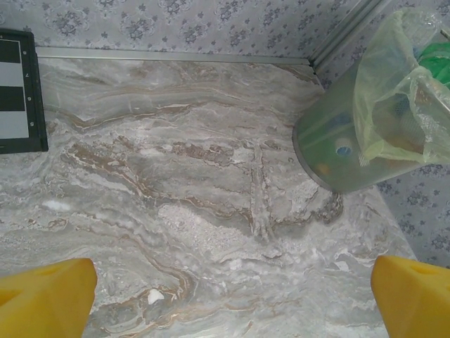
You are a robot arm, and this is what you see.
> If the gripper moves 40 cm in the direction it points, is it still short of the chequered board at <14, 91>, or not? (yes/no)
No.
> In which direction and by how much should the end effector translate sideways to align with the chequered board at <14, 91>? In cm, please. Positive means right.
-29.0
